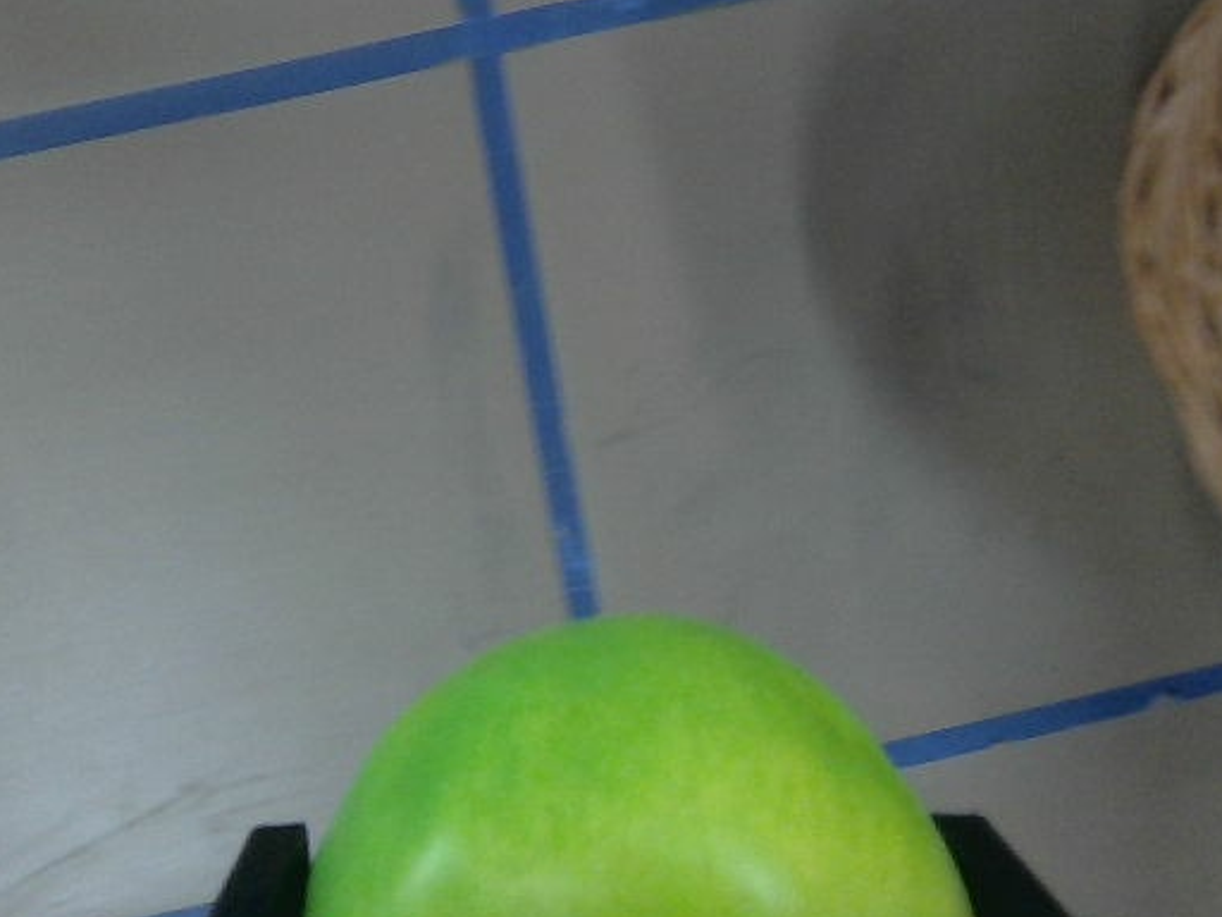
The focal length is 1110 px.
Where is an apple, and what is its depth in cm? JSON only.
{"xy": [628, 825], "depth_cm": 12.5}
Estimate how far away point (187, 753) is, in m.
0.333
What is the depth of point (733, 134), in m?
0.316
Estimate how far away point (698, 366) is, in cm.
32.6
